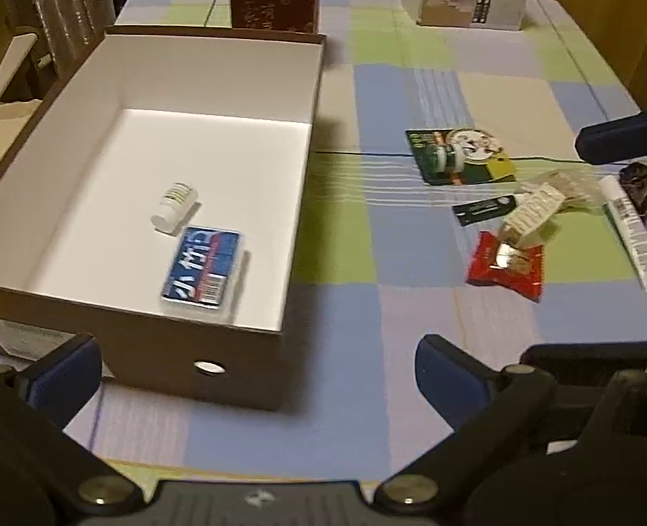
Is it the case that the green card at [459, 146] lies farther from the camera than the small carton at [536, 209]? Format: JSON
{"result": true}
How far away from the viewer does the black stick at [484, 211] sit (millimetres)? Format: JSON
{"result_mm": 513}
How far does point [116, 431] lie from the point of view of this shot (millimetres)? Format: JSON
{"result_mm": 359}
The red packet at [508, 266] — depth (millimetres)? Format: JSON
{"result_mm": 452}
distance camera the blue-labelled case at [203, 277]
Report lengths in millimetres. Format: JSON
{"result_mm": 411}
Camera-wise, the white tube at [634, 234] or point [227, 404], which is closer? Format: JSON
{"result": "point [227, 404]"}
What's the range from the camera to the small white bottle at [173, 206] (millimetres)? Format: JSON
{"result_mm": 462}
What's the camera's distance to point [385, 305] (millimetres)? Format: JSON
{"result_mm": 450}
